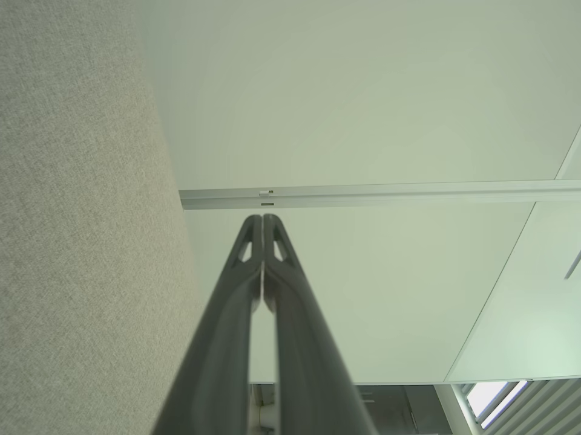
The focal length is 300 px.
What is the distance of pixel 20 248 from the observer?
143 millimetres

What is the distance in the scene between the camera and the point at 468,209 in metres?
0.82

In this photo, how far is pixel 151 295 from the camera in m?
0.30

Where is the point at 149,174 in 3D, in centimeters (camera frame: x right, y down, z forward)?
(-15.3, -4.6, 30.0)

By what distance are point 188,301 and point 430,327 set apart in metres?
0.95

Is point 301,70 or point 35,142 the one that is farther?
point 301,70

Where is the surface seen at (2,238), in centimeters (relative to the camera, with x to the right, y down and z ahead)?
(-14.9, 1.2, 13.2)

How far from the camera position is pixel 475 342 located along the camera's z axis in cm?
112.4

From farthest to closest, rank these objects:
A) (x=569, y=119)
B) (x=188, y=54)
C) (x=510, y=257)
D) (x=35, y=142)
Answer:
(x=510, y=257)
(x=569, y=119)
(x=188, y=54)
(x=35, y=142)

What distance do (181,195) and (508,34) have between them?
0.80 m

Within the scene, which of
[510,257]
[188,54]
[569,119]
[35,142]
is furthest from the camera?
[510,257]

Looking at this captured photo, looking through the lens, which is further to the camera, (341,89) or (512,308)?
(512,308)

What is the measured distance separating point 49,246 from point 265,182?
0.61m

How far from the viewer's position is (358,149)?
71.9 centimetres

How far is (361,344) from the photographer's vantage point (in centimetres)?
114.8

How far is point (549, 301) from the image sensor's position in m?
1.01

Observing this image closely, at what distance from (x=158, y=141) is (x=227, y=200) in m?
0.46

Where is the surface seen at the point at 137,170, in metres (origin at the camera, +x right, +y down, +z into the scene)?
(-0.153, -0.047, 0.275)

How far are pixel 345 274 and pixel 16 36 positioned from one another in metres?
0.92

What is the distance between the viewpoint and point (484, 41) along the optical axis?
1.970ft

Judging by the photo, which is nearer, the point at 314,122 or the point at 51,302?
the point at 51,302

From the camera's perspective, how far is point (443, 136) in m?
0.71

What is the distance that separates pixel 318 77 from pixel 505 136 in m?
0.46
